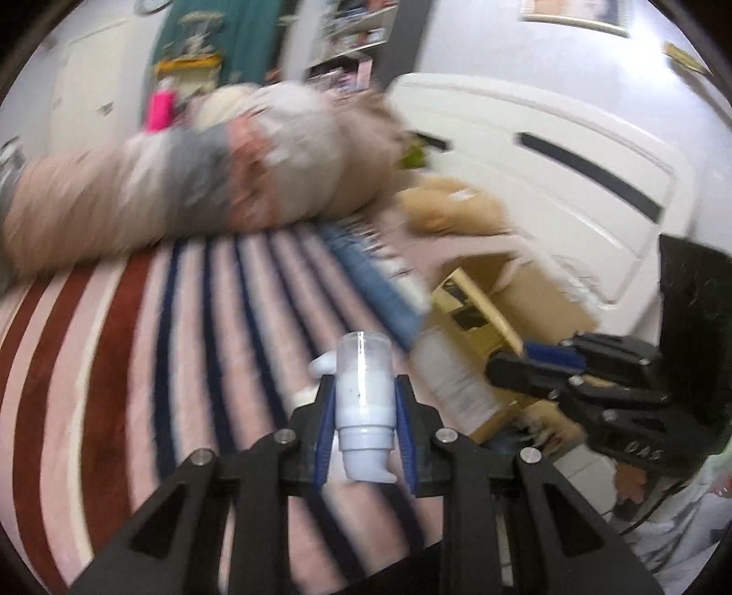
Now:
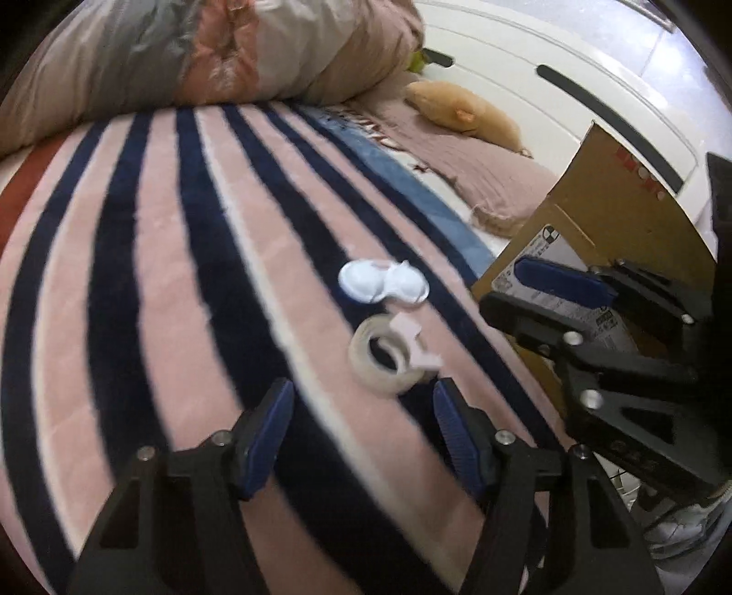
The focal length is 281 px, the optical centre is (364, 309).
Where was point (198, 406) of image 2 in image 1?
[250, 407]
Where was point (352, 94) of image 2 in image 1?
[357, 208]
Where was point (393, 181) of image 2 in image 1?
[371, 292]
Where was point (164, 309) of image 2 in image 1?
[239, 372]
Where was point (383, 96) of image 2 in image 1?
[382, 205]
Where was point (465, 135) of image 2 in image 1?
[441, 234]
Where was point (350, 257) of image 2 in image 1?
[326, 350]
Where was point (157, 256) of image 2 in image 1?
[234, 349]
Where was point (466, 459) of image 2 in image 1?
on the gripper
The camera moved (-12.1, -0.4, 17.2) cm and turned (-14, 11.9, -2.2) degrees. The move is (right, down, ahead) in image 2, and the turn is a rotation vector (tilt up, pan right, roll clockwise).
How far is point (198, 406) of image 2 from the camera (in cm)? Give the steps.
Match in image 1: (250, 407)
Lens distortion: too large to triangulate
Depth by eye ≈ 9.4 cm
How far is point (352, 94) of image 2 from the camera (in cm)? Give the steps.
Match in image 1: (357, 208)
Lens distortion: too large to triangulate
Depth by eye ≈ 47.5 cm
